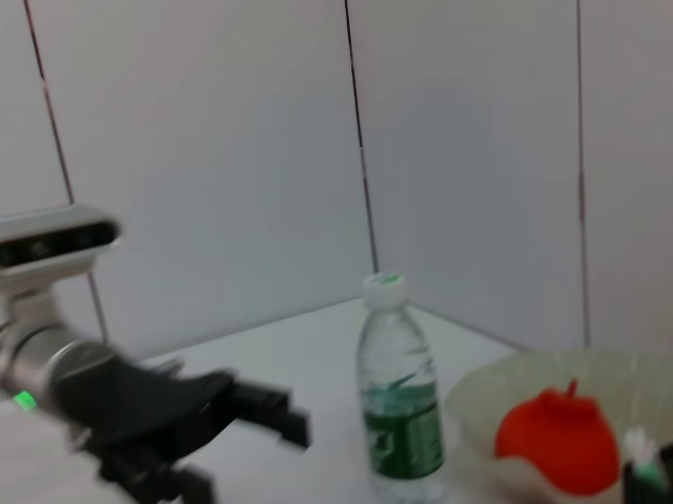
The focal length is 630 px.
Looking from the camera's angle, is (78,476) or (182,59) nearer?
(78,476)

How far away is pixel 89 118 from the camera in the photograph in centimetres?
77.2

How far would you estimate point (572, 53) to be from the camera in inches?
22.63

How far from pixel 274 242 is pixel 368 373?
472mm

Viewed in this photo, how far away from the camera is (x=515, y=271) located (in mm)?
716

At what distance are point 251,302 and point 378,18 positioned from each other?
1.383 ft

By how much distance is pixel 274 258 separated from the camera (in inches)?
35.90

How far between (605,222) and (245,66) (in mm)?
493

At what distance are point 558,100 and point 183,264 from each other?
1.685 feet

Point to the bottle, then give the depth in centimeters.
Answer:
(399, 403), 45.5 centimeters

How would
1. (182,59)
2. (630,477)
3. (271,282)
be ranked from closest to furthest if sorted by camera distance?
(630,477), (182,59), (271,282)

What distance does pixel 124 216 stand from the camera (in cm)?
81.2

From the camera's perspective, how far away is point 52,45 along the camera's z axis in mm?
737

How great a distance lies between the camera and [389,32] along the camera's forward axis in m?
0.808

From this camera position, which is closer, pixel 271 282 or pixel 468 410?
pixel 468 410

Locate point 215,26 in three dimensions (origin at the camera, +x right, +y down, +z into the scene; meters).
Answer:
(-0.162, -0.287, 0.809)

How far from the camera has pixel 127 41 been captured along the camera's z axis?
771 mm

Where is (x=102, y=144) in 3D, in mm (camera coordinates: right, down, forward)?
(-294, -134, 784)
